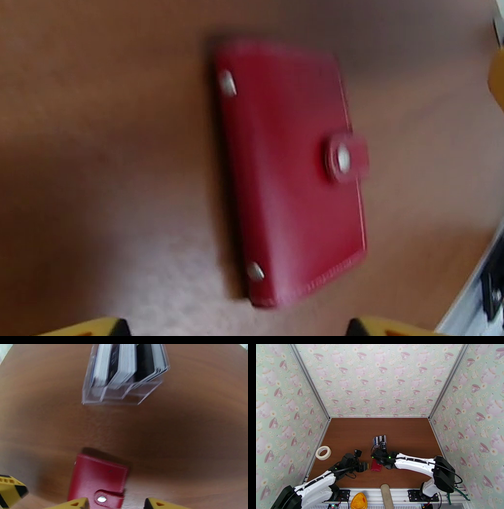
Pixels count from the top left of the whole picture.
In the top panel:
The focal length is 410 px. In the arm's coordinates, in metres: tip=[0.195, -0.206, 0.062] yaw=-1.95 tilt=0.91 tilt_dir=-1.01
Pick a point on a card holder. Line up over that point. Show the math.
Card holder: pixel (292, 178)
Going straight down, the gripper lands at: (157, 294)
Error right in the picture ≈ 0.053 m
Error up in the picture ≈ 0.044 m
Picture right, in the arm's axes = (cos(yaw), sin(yaw)) = (cos(-1.95), sin(-1.95)) = (-0.370, -0.929)
Picture up, in the arm's axes = (-sin(yaw), cos(yaw)) = (0.929, -0.370)
Move = error right × picture right + error up × picture up = 0.053 × (-0.370, -0.929) + 0.044 × (0.929, -0.370) = (0.021, -0.066) m
New position = tip + move = (0.195, -0.206) + (0.021, -0.066) = (0.216, -0.272) m
Distance to move = √(0.021² + (-0.066)²) = 0.069 m
Lined up already (within 0.02 m)? 0.069 ≥ 0.02, so no
